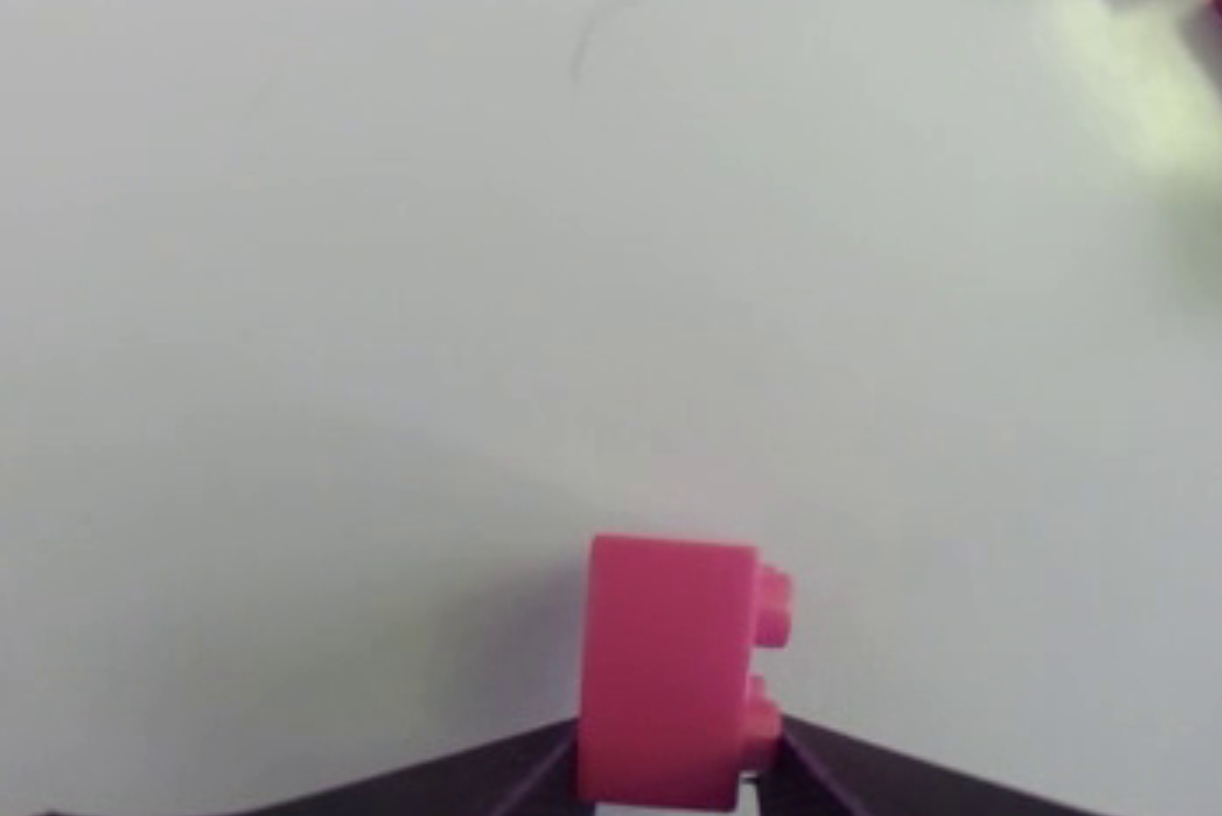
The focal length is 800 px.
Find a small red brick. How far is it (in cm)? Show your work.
Location: (670, 667)
Edge pixels: (582, 666), (760, 682)
Span in pixels = √((760 − 582)² + (682 − 666)²) = 179 px
Real span ≈ 2.2 cm
Distance from the camera = focal length × real span ÷ span in pixels = 800 × 2.2 ÷ 179 = 9.8 cm
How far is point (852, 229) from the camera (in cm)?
11.9
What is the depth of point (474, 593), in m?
0.131
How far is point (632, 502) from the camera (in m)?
0.128
